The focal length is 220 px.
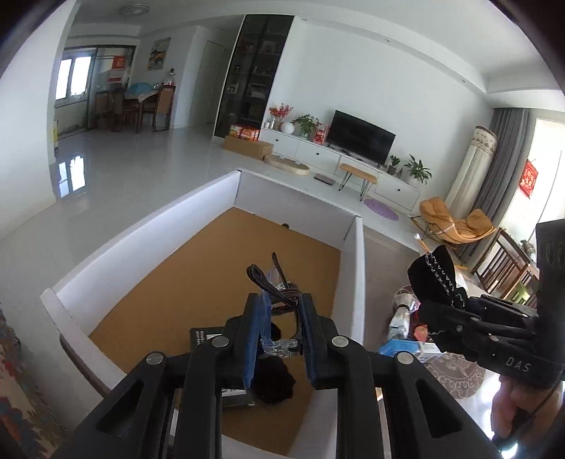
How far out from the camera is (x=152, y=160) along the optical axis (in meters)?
2.17

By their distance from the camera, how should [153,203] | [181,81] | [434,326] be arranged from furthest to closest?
[181,81] → [153,203] → [434,326]

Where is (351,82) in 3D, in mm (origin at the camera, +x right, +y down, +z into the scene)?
(1043, -2273, 2286)

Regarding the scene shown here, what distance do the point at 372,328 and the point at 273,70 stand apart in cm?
342.0

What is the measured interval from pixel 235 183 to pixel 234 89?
3.29 meters

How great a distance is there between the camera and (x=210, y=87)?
3.62 meters

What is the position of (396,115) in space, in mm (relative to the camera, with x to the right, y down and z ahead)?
(1646, -1789, 2277)

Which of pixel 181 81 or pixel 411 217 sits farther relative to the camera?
pixel 181 81

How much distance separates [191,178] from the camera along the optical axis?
196.7cm

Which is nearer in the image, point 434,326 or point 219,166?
point 434,326

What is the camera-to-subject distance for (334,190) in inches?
100.58

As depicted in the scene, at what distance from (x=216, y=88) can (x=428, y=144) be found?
13.893 ft

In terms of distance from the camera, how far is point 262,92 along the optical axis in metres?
2.66

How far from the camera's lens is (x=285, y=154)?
9.597 feet

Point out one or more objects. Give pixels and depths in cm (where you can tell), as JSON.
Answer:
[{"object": "blue-white carton", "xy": [406, 347]}, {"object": "white box", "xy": [355, 268], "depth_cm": 31.0}]

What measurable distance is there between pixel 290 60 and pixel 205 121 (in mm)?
2471

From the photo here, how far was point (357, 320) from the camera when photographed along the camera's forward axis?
22.5 cm

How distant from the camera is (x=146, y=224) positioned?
260 mm
